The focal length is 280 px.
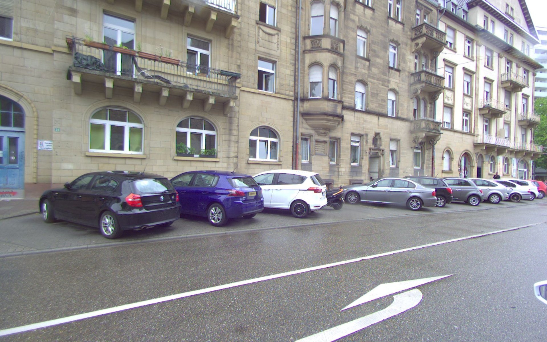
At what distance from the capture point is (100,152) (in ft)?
36.7

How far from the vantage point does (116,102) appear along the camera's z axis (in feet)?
37.7

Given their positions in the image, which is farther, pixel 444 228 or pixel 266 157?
pixel 266 157

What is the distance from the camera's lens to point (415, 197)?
1293 cm

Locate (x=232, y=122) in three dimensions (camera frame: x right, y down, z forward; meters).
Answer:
(-2.19, -2.47, 14.22)

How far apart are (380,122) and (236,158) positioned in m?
12.0

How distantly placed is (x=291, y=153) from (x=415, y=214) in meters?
7.69

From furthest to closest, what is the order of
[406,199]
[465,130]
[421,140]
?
[465,130]
[421,140]
[406,199]

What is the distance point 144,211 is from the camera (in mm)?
6324

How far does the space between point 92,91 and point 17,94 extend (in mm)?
2325

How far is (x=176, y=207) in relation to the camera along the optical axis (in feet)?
22.4

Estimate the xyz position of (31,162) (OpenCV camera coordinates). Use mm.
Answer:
(-9069, -369, 10413)

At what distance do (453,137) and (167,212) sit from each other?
2803cm

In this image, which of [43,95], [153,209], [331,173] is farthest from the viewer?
[331,173]

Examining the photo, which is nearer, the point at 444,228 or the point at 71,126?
the point at 444,228

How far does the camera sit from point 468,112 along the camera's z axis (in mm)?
28268

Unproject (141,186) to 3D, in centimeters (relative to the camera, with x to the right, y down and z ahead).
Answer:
(-307, 29, 643)

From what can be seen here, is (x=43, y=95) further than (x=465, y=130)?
No

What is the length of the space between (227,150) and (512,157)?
122ft

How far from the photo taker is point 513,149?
1331 inches

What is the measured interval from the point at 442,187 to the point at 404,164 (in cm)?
1047

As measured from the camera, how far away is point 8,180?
10.3m

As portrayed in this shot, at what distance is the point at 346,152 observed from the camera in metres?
19.1
